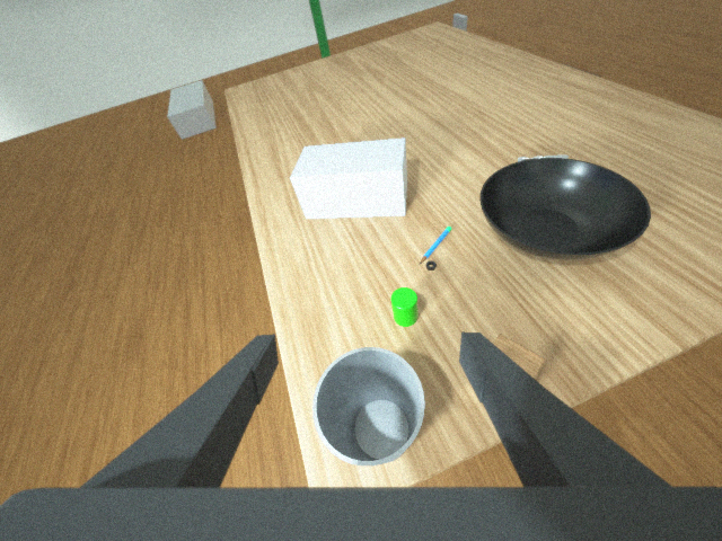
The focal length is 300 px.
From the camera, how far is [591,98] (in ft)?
2.10

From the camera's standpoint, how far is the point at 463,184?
0.53m

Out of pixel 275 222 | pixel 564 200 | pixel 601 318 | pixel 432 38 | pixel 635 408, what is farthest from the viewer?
pixel 432 38

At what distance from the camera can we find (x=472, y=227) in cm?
46.8

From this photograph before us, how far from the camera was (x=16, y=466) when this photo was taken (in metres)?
1.12

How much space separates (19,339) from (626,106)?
2.50m

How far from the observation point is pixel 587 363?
321 mm

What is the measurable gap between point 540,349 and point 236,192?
2.08 m

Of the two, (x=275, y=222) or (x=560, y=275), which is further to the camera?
(x=275, y=222)

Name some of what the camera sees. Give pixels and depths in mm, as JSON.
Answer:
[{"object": "cup", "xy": [368, 407], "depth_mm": 325}, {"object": "box", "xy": [352, 179], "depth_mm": 465}, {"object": "bowl", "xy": [564, 209], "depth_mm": 453}, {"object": "pencil", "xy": [436, 244], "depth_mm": 449}, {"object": "cylinder", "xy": [404, 307], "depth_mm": 348}, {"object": "nut", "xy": [430, 267], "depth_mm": 424}]

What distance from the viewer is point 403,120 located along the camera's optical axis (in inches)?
28.10

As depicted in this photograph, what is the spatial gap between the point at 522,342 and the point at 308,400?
252 mm

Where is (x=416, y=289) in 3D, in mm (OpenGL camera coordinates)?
(76, -25, -413)

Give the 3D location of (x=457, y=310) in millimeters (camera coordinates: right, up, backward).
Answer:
(122, -51, -384)

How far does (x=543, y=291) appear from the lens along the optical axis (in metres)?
0.38

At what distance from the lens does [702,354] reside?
983 mm

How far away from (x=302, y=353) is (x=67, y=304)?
193.5cm

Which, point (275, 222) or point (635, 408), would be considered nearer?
point (275, 222)
